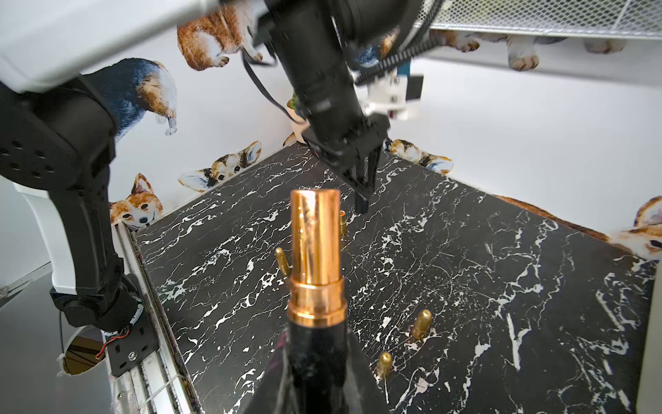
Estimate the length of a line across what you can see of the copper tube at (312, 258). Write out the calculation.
True size ≈ 1.4 cm
Edge pixels: (292, 258), (339, 258)
Apparent size = 339 - 292 = 47 px
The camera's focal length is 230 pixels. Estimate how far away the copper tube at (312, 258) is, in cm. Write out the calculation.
Distance = focal length * true size / apparent size = 230 * 1.4 / 47 = 6.9 cm
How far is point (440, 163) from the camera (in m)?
0.66
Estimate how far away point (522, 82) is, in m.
0.45
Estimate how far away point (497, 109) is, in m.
0.50
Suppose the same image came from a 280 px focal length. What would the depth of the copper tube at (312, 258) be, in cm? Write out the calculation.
Distance = focal length * true size / apparent size = 280 * 1.4 / 47 = 8.3 cm
